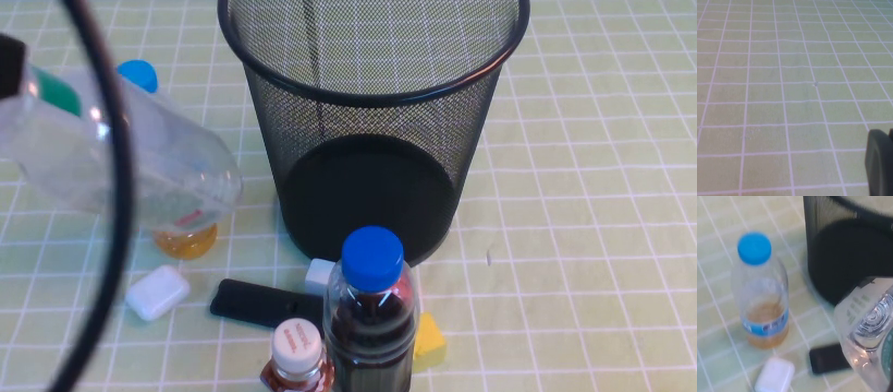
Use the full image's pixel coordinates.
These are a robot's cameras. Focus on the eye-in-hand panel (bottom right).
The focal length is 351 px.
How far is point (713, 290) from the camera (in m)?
0.563
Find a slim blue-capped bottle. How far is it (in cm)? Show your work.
Pixel: (760, 291)
Opposite edges: (733, 291), (788, 288)
Size in the image = sqrt((788 - 733)^2 + (291 - 288)^2) = 55 px
True size ≈ 6.2 cm
Distance = focal length * true size / size in the image = 351 * 6.2 / 55 = 39.6 cm
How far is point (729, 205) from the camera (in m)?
0.646
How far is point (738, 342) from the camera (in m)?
0.525
